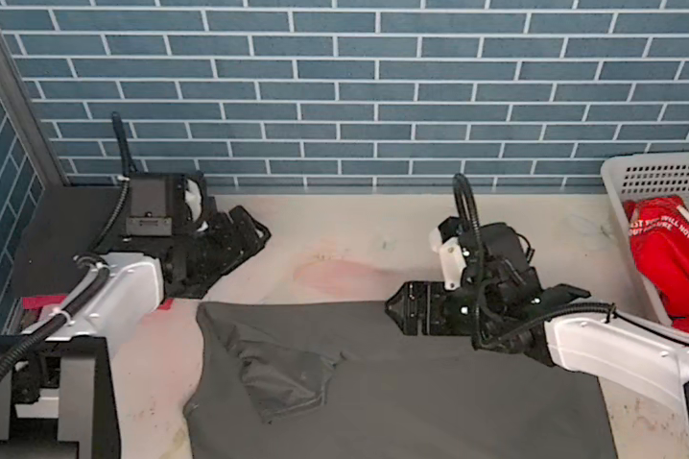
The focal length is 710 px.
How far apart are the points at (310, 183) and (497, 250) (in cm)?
59.6
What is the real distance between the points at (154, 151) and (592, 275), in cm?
75.9
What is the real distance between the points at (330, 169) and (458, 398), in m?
0.48
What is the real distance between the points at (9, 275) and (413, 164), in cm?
67.4
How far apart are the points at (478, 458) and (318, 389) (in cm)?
23.4
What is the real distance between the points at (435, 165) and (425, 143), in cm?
5.4
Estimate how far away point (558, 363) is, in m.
0.69
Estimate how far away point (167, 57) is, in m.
1.06
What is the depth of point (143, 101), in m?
1.12
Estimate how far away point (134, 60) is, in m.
1.07
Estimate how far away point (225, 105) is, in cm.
113.7
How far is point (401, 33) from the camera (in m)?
1.03
